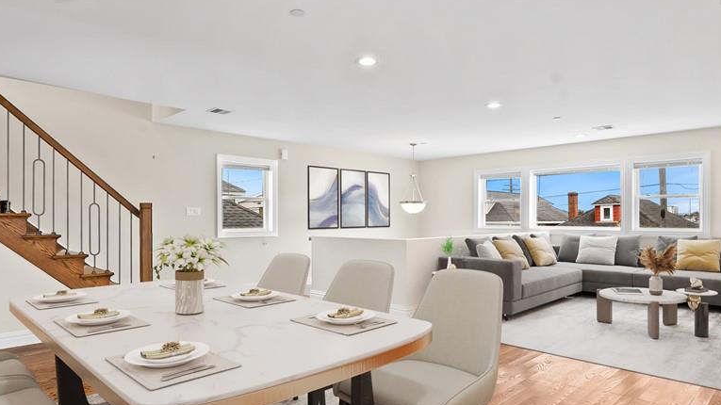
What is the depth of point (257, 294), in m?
2.36
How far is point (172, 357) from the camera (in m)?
1.34
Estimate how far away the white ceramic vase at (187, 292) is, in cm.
207.2
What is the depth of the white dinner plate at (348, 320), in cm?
181.3
